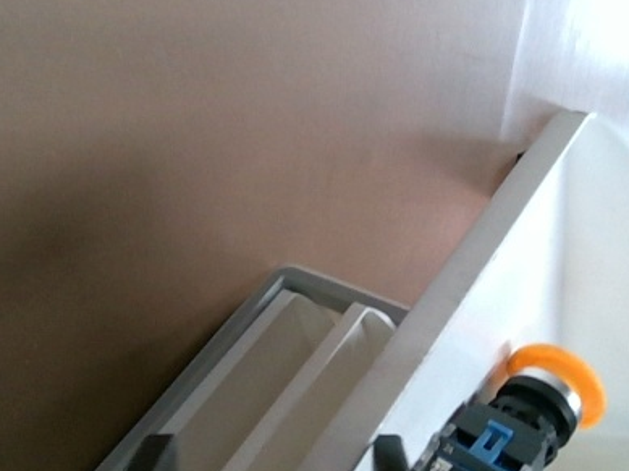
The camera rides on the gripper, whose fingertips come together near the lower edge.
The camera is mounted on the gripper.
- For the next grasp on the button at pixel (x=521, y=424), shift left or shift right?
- Right.
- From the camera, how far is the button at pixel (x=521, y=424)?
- 21.7 cm.
